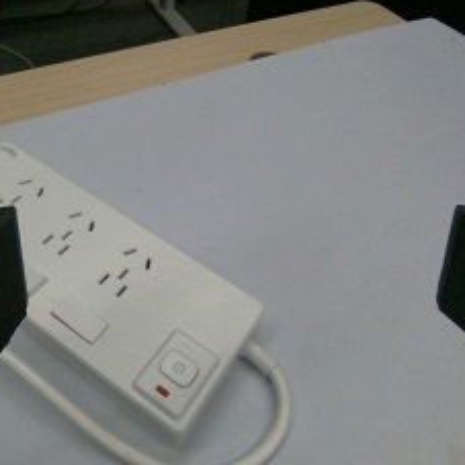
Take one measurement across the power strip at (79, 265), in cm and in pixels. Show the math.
Real span ≈ 8.7 cm
Edge pixels: (35, 334), (115, 211)
Span in the image = √((115 − 35)² + (334 − 211)²) = 147 px
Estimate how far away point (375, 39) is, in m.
0.510
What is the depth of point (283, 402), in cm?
23.5
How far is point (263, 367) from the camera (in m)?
0.245
